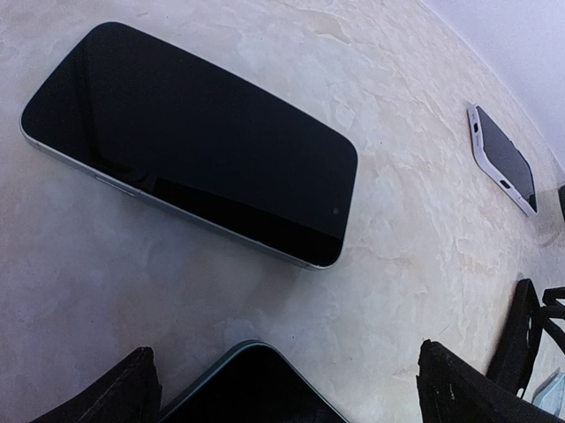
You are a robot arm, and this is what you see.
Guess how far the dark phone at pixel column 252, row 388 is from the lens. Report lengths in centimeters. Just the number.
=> 11
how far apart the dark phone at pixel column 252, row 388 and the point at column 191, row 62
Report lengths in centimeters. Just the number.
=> 14
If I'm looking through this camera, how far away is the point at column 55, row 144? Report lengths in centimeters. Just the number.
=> 9
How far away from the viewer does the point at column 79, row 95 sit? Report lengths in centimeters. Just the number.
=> 10
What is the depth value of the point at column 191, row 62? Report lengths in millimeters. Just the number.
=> 125
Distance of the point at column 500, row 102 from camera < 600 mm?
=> yes
